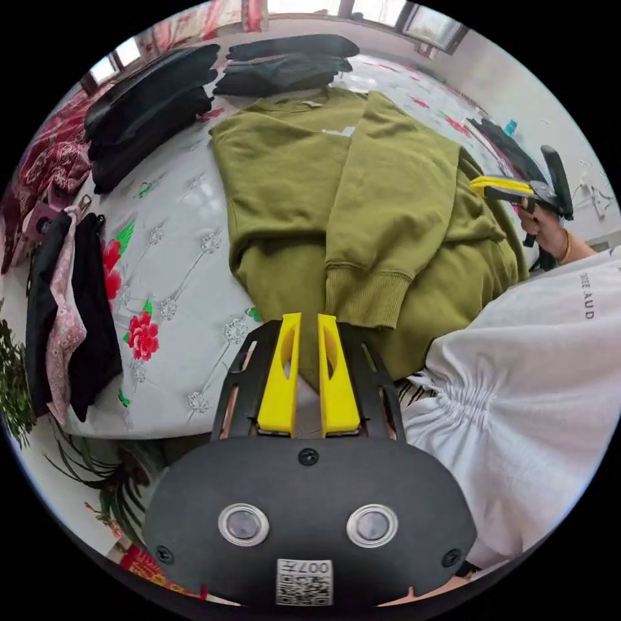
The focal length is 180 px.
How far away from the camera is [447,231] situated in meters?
0.243

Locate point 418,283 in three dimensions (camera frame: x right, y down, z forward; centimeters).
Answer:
(15.3, -4.8, 23.9)

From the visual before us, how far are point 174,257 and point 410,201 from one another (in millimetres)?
393

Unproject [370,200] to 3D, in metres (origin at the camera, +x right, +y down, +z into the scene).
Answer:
(0.085, -0.172, 0.232)

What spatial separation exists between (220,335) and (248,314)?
1.92 inches

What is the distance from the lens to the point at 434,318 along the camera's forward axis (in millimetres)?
229

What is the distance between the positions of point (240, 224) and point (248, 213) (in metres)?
0.024

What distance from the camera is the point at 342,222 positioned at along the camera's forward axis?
0.221 m

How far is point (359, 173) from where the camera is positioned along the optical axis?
24.3 centimetres

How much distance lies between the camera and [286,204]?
232 mm

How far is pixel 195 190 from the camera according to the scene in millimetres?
241

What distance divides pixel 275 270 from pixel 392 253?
0.529 ft

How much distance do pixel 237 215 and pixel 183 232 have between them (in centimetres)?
10.7

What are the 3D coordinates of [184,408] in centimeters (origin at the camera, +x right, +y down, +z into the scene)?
(-19.9, 14.2, 21.5)

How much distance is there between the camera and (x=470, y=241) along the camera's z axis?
0.250 metres

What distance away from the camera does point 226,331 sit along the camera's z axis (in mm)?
231

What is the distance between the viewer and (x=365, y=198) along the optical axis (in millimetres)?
232

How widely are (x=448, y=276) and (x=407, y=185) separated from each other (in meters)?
0.174
